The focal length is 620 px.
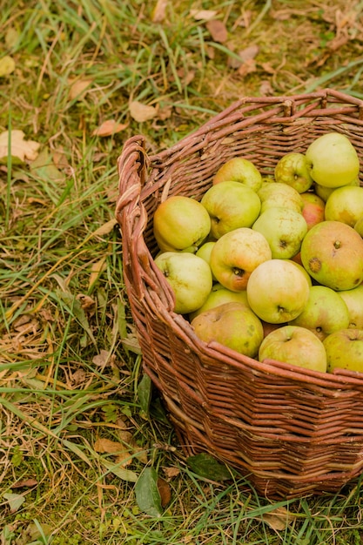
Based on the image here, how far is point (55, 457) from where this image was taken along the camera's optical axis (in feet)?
6.99

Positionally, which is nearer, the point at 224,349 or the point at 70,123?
the point at 224,349

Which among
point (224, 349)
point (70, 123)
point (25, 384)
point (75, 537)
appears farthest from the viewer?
point (70, 123)

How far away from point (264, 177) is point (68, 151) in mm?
1120

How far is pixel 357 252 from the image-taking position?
2092 millimetres

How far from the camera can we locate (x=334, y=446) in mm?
1796

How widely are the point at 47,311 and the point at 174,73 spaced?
154 centimetres

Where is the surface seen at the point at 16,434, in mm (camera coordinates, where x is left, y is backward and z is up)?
(579, -2178, -569)

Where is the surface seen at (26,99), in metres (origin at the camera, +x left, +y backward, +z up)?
(0.85, -3.39, 0.94)

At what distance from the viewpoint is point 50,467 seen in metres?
2.10

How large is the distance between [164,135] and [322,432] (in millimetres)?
2025

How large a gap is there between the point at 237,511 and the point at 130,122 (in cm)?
207

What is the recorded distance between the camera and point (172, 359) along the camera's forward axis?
1818mm

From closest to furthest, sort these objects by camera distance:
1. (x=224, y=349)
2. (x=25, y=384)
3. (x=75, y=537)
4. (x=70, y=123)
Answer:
(x=224, y=349) < (x=75, y=537) < (x=25, y=384) < (x=70, y=123)

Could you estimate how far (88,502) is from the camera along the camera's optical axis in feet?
6.70

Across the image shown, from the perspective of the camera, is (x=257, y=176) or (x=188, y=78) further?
(x=188, y=78)

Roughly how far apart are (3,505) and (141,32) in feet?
8.69

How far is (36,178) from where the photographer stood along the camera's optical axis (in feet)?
10.0

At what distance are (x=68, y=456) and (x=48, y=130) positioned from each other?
181 cm

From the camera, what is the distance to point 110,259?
2725 millimetres

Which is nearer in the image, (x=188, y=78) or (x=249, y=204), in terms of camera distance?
(x=249, y=204)

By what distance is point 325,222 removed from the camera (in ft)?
7.14

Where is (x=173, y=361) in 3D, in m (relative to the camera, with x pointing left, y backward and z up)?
(0.02, -1.82, -0.26)
